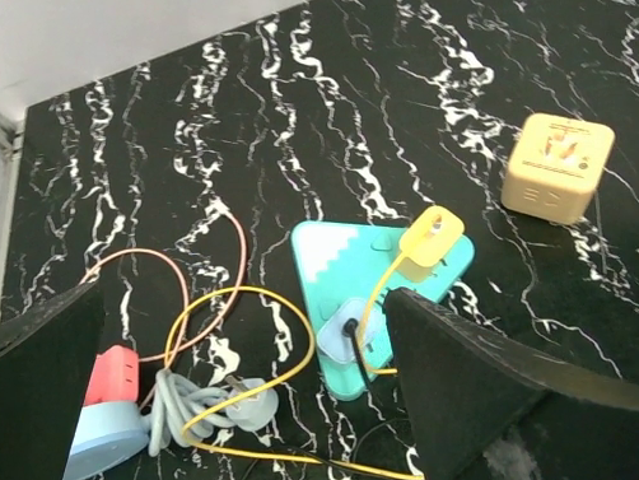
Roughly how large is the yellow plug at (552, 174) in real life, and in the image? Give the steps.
Actual size: about 7.4 cm
Endpoints: (538, 217), (571, 119)
Apparent size = sqrt((571 - 538)^2 + (217 - 119)^2) = 103 px
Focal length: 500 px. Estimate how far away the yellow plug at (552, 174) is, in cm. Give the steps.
Depth = focal length * actual size / apparent size = 500 * 7.4 / 103 = 35.9 cm
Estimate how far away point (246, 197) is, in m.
0.487
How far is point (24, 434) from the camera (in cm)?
9.9
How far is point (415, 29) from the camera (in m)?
0.526
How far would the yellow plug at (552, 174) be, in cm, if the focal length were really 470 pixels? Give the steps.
Depth = focal length * actual size / apparent size = 470 * 7.4 / 103 = 33.8 cm
